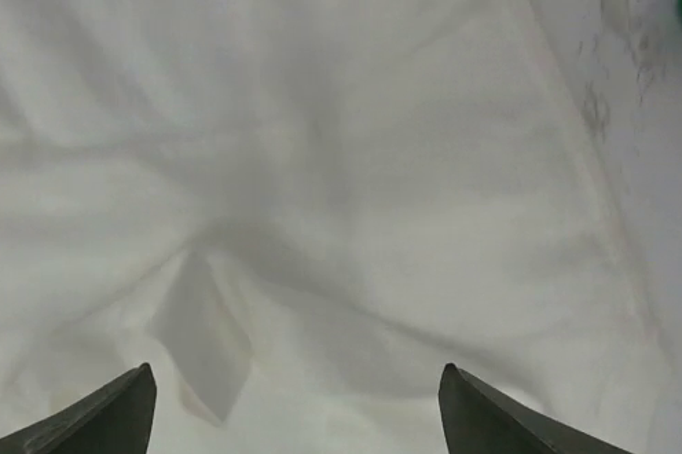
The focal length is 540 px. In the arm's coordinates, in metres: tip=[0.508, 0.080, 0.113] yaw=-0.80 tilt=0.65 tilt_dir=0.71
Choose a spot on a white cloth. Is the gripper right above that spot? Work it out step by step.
White cloth: pixel (299, 194)
Spot straight below the gripper: (285, 306)
Offset right in the picture: about 0.006 m
Offset up in the picture: about 0.050 m
Picture right, in the arm's axes = (cos(yaw), sin(yaw)) = (cos(-0.80), sin(-0.80)) = (0.697, -0.717)
Picture up, in the arm's axes = (-sin(yaw), cos(yaw)) = (0.717, 0.697)
Move = offset right * picture right + offset up * picture up = 0.006 * (0.697, -0.717) + 0.050 * (0.717, 0.697) = (0.040, 0.031) m
New position = tip + move = (0.508, 0.080) + (0.040, 0.031) = (0.548, 0.111) m
Length of the move = sqrt(0.040^2 + 0.031^2) = 0.051 m
Lined up (within 0.02 m)? 0.051 >= 0.02, so no
